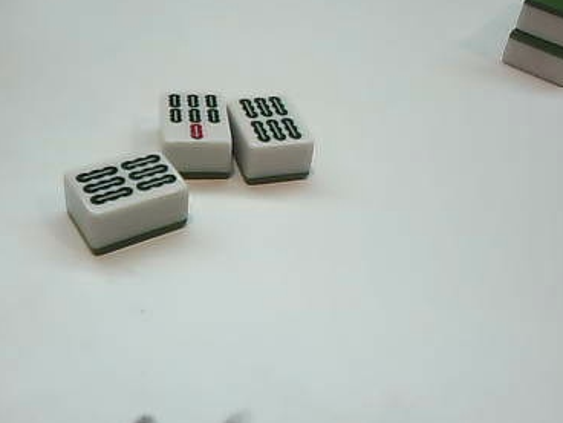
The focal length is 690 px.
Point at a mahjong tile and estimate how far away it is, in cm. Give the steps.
Position in the image: (124, 201)
Endpoints: (71, 216), (184, 184)
Size in the image = √((184 - 71)² + (216 - 184)²) = 117 px
True size ≈ 4.9 cm
Depth = focal length · true size / size in the image = 690 · 4.9 / 117 = 28.9 cm
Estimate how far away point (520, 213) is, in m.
0.34
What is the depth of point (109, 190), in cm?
29.2
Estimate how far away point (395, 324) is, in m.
0.28
